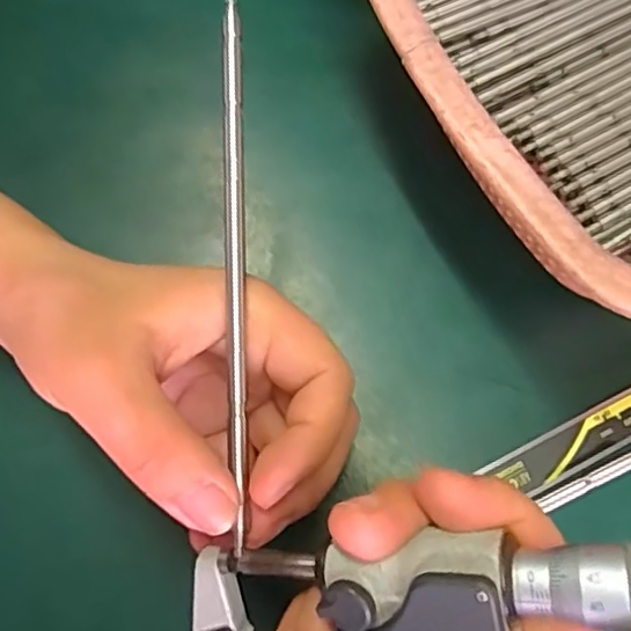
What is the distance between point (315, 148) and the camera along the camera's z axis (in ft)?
0.982

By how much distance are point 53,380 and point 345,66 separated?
19.6 cm

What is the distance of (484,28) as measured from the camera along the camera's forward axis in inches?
11.31

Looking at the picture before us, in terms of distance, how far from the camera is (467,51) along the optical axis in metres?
0.287

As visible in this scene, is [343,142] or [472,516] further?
[343,142]

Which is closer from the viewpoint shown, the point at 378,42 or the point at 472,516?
the point at 472,516

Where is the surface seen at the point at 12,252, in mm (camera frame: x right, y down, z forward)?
(-92, -20, 207)

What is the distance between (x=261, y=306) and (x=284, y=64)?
0.521 feet

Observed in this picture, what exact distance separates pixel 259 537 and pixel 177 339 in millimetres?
59

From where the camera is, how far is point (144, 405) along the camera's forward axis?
0.581ft

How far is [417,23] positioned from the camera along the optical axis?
0.219m

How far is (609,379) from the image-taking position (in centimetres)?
25.4

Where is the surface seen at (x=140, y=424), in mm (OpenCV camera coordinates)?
(-44, 27, 176)

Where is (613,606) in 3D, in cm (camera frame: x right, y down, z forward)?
(6.2, 5.9, 14.2)

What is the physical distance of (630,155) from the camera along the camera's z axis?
0.262 m

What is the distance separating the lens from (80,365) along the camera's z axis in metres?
0.177

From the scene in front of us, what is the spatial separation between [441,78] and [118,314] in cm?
12.7

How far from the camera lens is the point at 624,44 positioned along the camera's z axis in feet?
0.925

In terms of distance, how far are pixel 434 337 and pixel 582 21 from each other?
161 mm

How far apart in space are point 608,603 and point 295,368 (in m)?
0.096
